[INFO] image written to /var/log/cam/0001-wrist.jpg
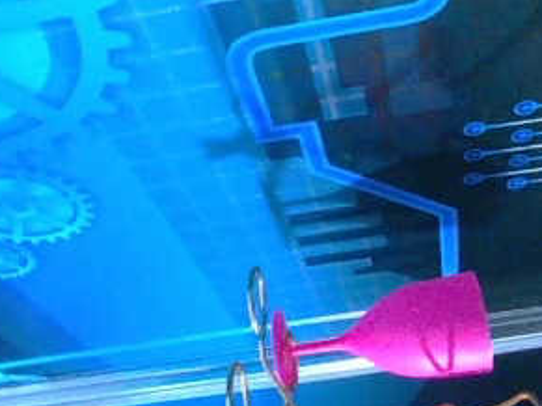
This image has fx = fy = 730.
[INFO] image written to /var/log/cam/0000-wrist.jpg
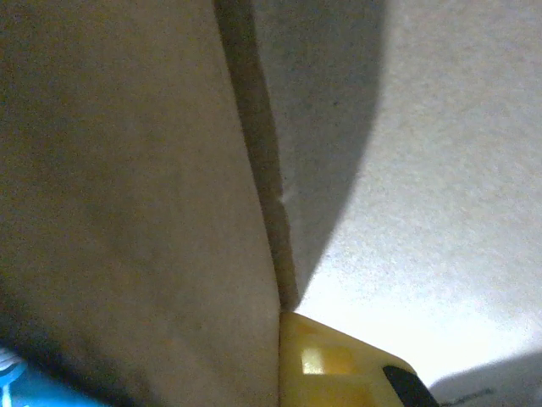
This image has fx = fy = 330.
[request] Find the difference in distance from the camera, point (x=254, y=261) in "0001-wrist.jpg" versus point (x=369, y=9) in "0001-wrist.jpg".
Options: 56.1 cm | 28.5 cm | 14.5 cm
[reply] 28.5 cm
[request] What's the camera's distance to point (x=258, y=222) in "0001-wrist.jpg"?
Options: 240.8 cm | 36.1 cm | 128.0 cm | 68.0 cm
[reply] 68.0 cm
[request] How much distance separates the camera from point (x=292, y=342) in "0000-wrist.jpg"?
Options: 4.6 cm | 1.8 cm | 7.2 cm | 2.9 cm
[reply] 7.2 cm
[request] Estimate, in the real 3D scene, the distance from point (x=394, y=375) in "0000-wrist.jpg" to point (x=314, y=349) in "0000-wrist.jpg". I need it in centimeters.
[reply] 1.7 cm
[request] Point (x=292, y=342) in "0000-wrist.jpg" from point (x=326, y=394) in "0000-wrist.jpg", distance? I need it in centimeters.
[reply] 1.6 cm
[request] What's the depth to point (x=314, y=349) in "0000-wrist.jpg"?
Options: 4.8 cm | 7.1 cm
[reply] 7.1 cm
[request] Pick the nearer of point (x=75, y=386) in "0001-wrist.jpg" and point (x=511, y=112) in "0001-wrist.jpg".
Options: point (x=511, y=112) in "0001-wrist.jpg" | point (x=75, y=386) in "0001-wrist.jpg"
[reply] point (x=511, y=112) in "0001-wrist.jpg"
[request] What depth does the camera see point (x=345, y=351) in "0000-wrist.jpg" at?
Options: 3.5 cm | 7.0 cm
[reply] 7.0 cm
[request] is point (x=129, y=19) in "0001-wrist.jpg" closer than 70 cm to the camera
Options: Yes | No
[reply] Yes
